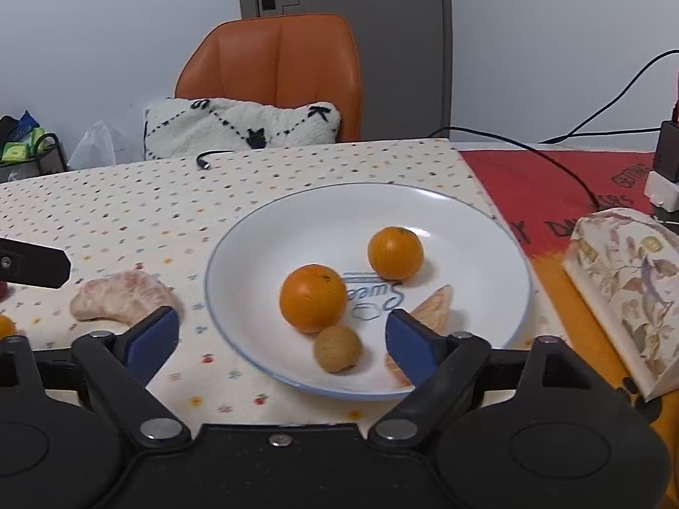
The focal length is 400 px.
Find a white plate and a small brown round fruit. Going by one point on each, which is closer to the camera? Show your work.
White plate: pixel (473, 233), depth ≈ 27.0 cm
Small brown round fruit: pixel (337, 347), depth ≈ 20.6 cm
Depths: 20.6 < 27.0
Answer: small brown round fruit
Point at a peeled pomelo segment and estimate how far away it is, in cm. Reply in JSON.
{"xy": [433, 306], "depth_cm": 20.7}
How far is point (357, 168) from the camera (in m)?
0.446
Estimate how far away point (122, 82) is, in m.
1.672
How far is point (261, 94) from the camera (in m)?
0.951
